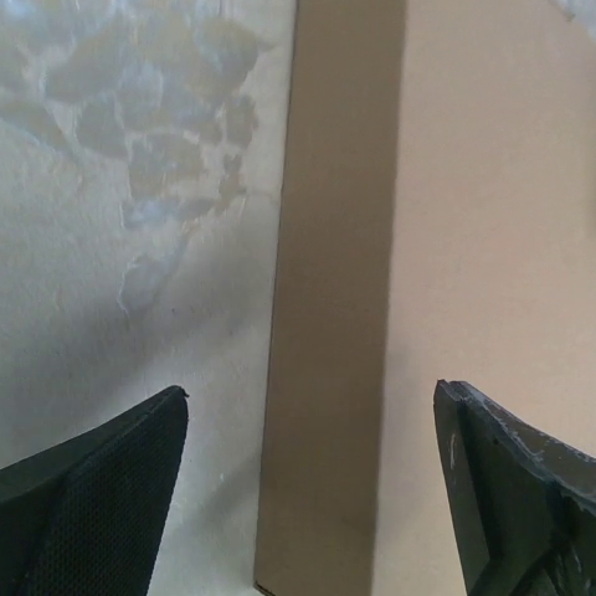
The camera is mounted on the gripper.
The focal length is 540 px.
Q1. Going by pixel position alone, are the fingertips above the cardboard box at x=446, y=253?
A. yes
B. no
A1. B

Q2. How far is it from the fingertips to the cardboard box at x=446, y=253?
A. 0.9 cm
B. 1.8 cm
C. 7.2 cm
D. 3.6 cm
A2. C

